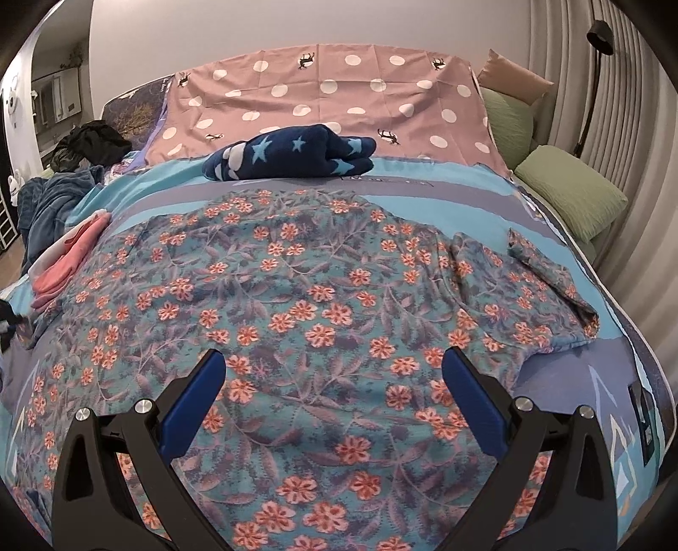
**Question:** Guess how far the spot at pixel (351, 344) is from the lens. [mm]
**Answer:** I'd estimate 182 millimeters.

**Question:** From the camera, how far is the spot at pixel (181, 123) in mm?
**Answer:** The spot at pixel (181, 123) sits about 837 millimeters away.

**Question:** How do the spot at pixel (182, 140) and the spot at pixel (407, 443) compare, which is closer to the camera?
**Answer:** The spot at pixel (407, 443) is nearer the lens.

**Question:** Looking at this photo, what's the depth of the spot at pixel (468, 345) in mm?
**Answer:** It's roughly 174 millimeters from the lens.

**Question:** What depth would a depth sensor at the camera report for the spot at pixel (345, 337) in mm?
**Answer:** Looks like 187 millimeters.

